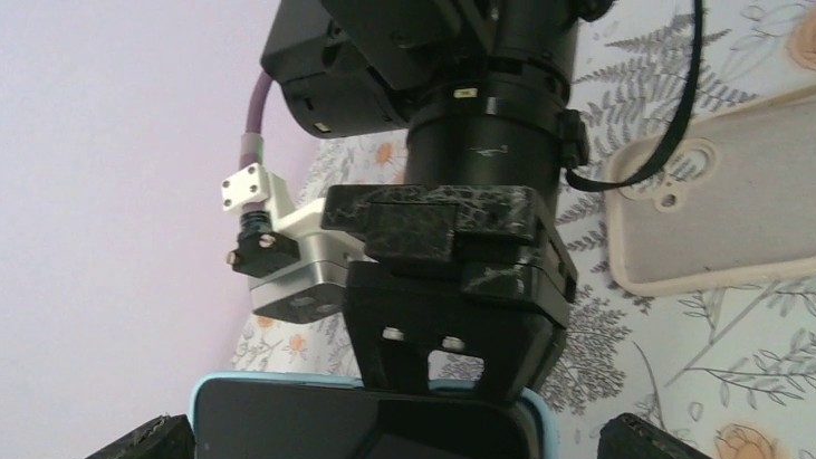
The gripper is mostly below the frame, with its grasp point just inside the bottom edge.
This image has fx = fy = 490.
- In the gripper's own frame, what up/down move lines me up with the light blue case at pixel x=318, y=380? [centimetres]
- down by 3.9 cm
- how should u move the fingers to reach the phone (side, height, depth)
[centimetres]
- left by 2.1 cm, down by 5.7 cm and forward by 5.0 cm
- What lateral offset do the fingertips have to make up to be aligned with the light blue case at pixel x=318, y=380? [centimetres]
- left by 2.7 cm
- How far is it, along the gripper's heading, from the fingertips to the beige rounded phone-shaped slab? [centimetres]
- 11.5 cm
